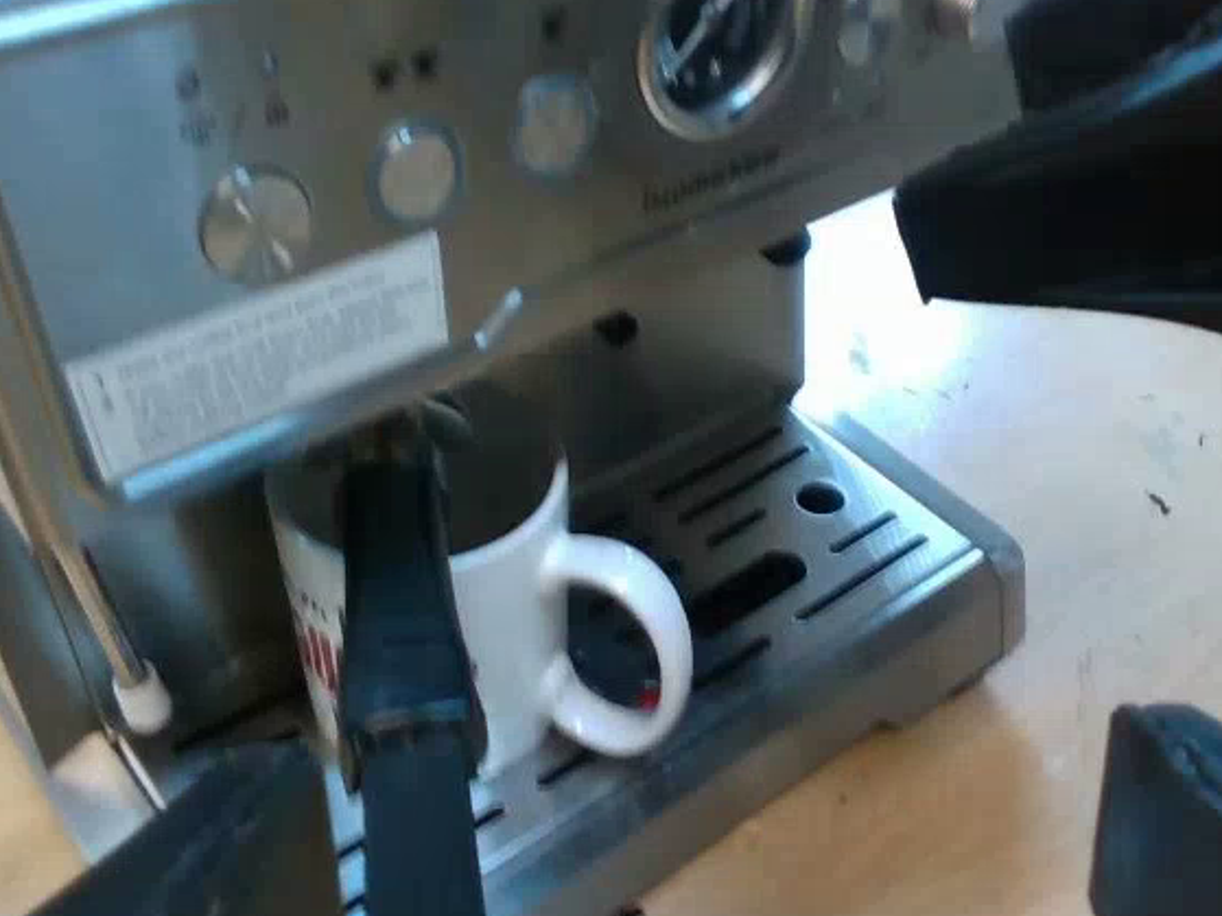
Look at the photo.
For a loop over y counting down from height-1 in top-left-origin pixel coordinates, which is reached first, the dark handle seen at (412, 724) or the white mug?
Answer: the dark handle
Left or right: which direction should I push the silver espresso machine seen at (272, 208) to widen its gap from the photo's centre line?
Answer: left
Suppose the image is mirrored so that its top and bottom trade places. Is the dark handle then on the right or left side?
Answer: left
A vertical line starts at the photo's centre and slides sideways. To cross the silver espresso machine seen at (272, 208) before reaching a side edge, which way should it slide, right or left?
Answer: left
